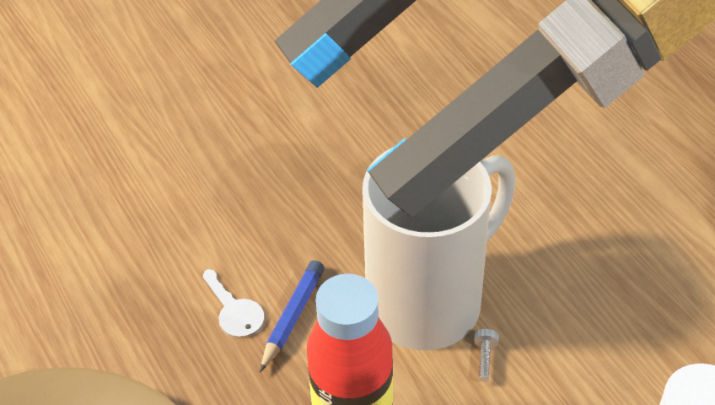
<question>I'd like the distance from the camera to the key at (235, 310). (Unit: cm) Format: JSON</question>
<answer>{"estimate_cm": 72.7}</answer>
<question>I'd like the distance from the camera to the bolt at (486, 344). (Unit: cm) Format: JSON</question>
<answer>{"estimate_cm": 69.8}</answer>
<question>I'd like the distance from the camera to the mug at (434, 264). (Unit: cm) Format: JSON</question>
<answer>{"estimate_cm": 64.5}</answer>
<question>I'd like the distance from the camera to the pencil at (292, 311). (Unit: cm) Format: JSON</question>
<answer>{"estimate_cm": 71.7}</answer>
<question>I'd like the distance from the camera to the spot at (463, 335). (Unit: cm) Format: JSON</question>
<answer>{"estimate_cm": 71.1}</answer>
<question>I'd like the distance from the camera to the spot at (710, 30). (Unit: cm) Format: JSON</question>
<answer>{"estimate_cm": 88.9}</answer>
